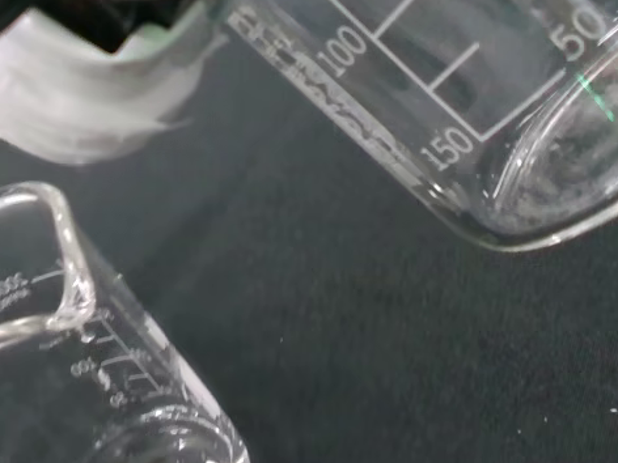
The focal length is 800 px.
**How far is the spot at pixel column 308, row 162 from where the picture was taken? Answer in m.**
0.356 m, roughly.

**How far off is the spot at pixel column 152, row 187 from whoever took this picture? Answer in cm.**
I'd say 39.9 cm.

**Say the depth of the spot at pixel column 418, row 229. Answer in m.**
Its depth is about 0.288 m.

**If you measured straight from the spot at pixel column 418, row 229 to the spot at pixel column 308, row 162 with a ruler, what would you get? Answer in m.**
Approximately 0.084 m.

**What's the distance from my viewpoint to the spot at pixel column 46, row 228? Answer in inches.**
Roughly 8.1 in.

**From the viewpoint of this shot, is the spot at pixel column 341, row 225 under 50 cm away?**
yes

